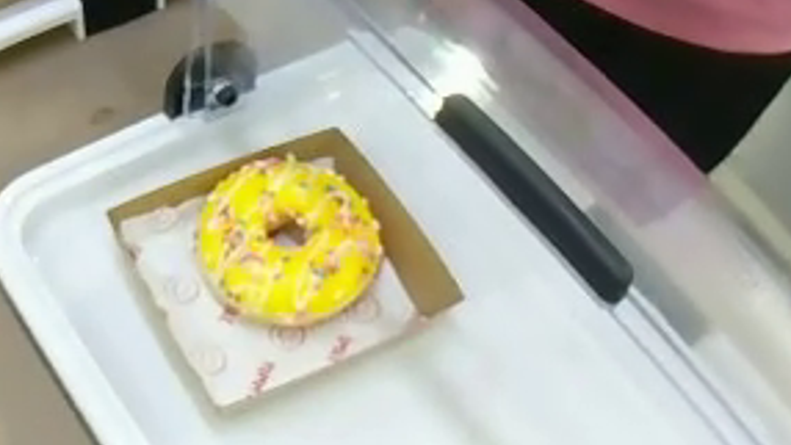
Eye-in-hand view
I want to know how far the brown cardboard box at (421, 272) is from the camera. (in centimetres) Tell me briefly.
In this image, the depth of the brown cardboard box at (421, 272) is roughly 51.6 centimetres.
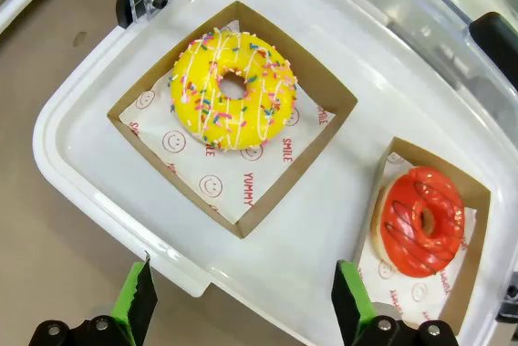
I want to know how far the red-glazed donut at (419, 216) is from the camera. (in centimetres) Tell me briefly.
In this image, the depth of the red-glazed donut at (419, 216) is roughly 23.1 centimetres.
